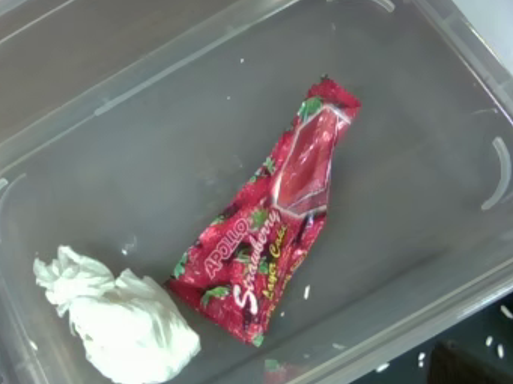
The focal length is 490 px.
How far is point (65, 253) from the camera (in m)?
0.25
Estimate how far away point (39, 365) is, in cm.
25.6
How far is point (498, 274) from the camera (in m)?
0.15
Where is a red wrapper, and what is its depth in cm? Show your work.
Pixel: (242, 259)
Opposite edges: (211, 318), (337, 85)
Size in pixels = √((337 − 211)² + (318 − 85)²) = 265 px
Actual size ≈ 13.3 cm
Depth = focal length × actual size / size in pixels = 490 × 13.3 / 265 = 24.6 cm
